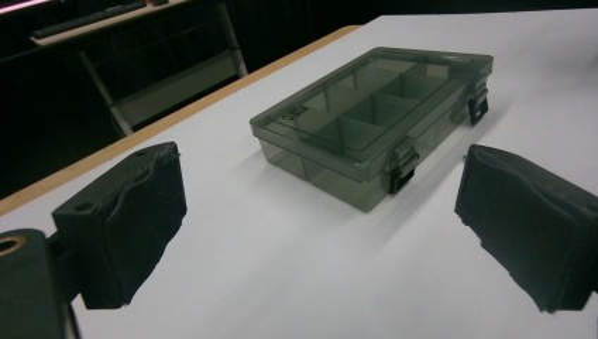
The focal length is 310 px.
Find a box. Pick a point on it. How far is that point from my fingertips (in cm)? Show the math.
Where the fingertips would meet: pixel (326, 174), depth ≈ 11.2 cm
Box: pixel (350, 134), depth ≈ 25.7 cm
Forward = object depth − fingertip depth = 25.7 − 11.2 = 14.5 cm
Right of the fingertips ≈ 3.3 cm
Down from the fingertips ≈ -3.1 cm
Straight-line distance = √(forward² + right² + down²) = √(14.5² + 3.3² + (-3.1)²) = 15.2 cm
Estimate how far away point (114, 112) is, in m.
1.448
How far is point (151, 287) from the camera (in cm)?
21.0
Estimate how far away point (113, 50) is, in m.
1.501
